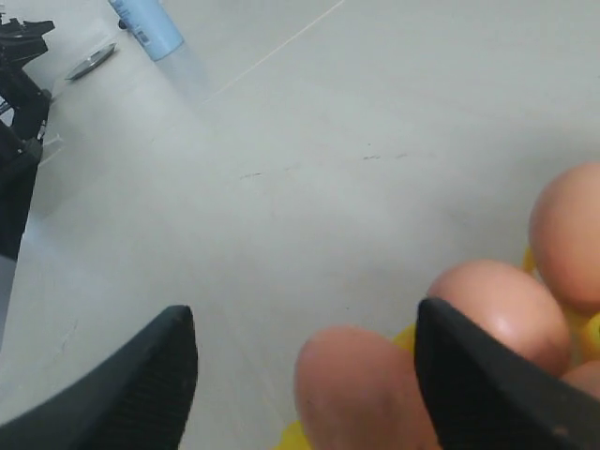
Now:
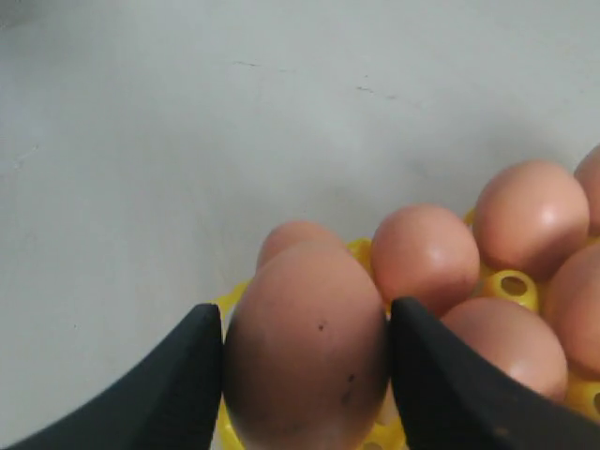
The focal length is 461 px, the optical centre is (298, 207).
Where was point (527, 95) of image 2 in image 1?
[543, 103]
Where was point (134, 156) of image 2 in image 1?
[165, 302]
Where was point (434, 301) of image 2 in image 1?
hidden
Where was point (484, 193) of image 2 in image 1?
[533, 225]
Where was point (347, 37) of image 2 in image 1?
[340, 116]
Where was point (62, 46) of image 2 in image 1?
[88, 219]
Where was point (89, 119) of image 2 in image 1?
[119, 279]
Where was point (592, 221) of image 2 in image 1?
out of view
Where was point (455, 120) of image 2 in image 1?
[476, 155]
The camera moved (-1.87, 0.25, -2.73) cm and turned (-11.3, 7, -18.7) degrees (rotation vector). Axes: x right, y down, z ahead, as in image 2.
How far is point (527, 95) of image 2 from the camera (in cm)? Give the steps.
Match in image 1: (543, 103)
Lens distortion: small
Without the rotation = (543, 103) rotated by (11.3, -7, 18.7) degrees = (519, 90)
Disparity in x = 519 − 527 = -8 px, too small to triangulate
Estimated depth ≈ 33.7 cm
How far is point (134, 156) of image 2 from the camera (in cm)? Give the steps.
Match in image 1: (165, 302)
Lens distortion: small
Without the rotation = (165, 302) rotated by (11.3, -7, 18.7) degrees = (94, 155)
Disparity in x = 94 − 134 = -40 px
Pixels from centre = 94 − 298 = -204 px
Depth = (focal length × move right − pixels from centre × move ahead) ÷ disparity = (461 × (-1.87) − (-204) × (-2.73)) ÷ (-40) = (-862.07 − 556.92) ÷ (-40) = -1418.99 ÷ (-40) = 35.5 cm
